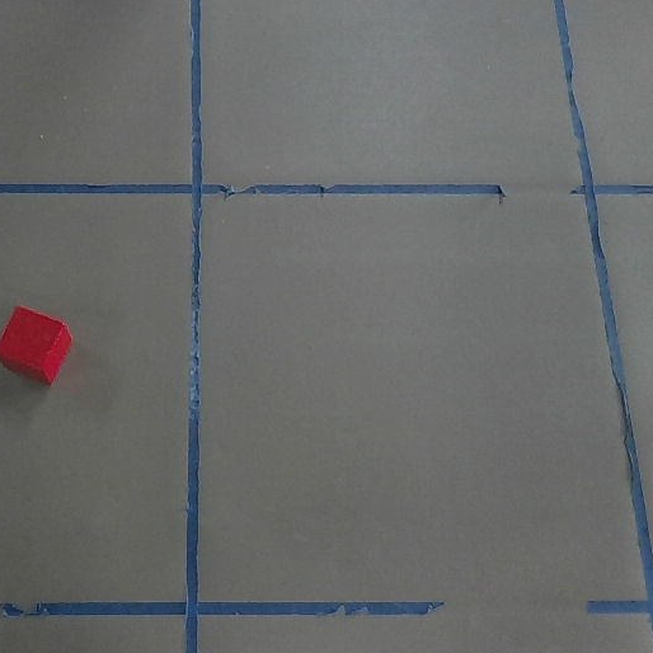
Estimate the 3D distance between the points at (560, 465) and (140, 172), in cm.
48.7
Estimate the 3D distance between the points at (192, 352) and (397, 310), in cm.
20.1
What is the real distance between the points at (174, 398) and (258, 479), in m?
0.11
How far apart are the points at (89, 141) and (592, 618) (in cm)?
64.6
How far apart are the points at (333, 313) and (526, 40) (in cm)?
39.0
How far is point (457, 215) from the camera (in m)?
0.89
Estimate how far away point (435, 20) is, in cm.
97.5
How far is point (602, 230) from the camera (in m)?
0.89
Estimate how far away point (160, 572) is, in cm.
76.6
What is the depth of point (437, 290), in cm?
86.0
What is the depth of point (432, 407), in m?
0.82
